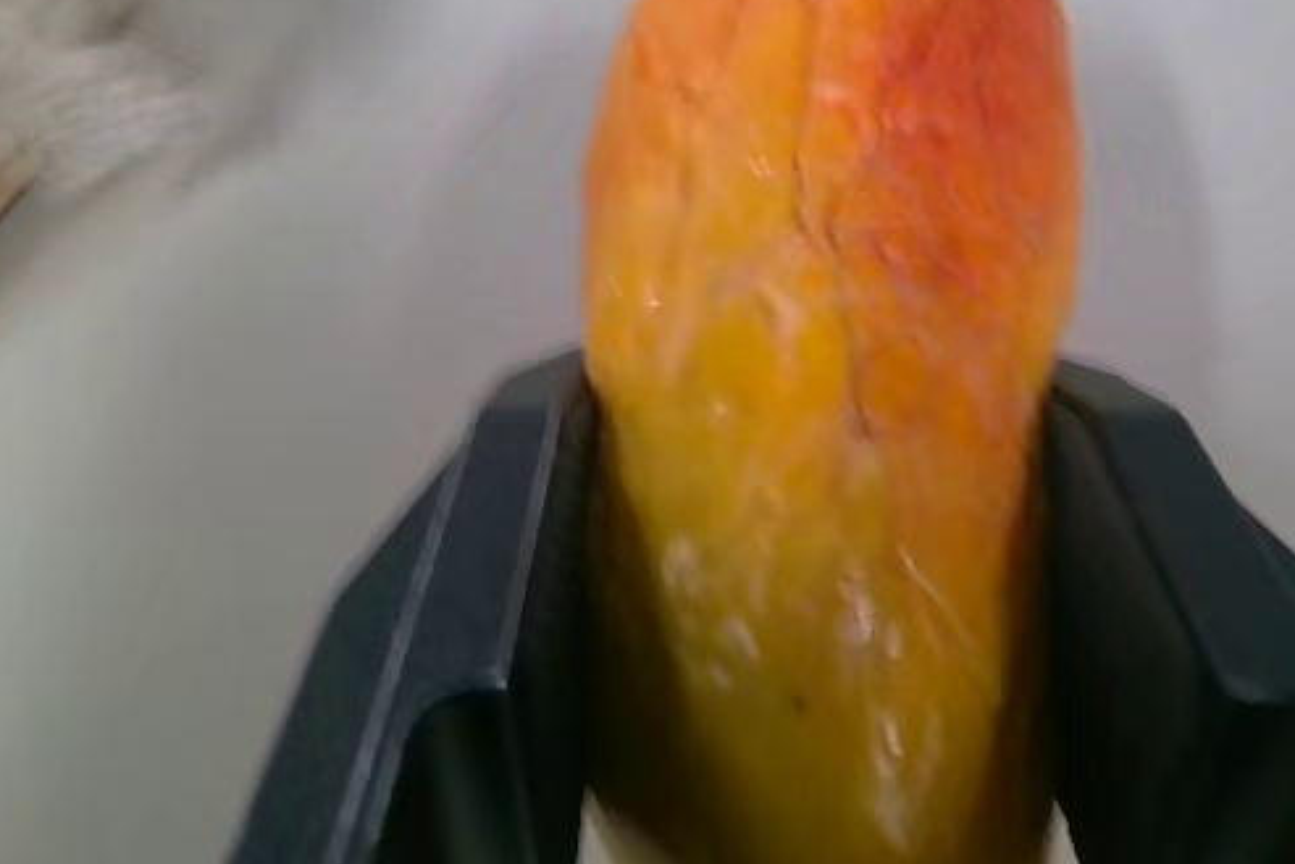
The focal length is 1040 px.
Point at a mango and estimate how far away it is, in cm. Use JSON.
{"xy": [826, 345], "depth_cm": 6.7}
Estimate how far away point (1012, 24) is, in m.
0.080
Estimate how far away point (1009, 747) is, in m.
0.067
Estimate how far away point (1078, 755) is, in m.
0.070
